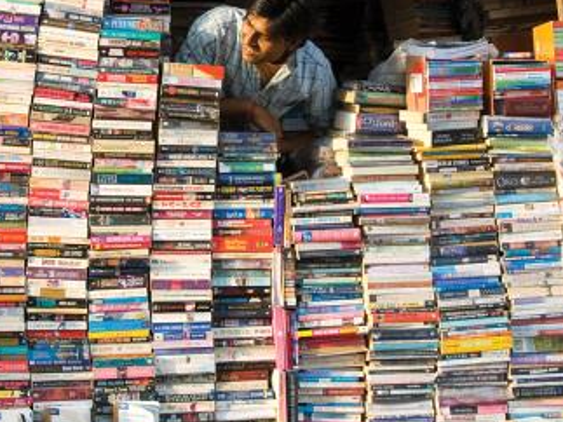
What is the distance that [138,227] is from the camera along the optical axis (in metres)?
5.95

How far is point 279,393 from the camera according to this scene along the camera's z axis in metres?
6.00

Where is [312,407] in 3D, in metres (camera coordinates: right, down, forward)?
(0.14, 0.87, 6.10)

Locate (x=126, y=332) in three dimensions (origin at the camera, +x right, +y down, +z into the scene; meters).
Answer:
(-0.68, 0.53, 5.93)

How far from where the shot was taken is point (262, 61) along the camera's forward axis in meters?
6.32

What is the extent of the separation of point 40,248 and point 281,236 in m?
1.07

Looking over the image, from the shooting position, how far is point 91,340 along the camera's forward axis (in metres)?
5.90

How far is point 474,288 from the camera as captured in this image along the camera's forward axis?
627cm

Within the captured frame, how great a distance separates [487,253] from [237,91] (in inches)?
53.9

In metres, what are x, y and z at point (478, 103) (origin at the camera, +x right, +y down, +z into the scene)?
(0.90, -0.49, 6.35)

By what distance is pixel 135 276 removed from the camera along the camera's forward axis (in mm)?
5951

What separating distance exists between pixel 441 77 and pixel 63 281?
196 cm

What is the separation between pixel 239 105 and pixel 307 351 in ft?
3.83

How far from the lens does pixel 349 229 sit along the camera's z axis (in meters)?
6.13

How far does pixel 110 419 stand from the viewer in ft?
19.2

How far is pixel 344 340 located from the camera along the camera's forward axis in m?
6.15

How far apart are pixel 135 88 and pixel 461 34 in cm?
255

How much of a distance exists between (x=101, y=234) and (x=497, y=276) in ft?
5.95
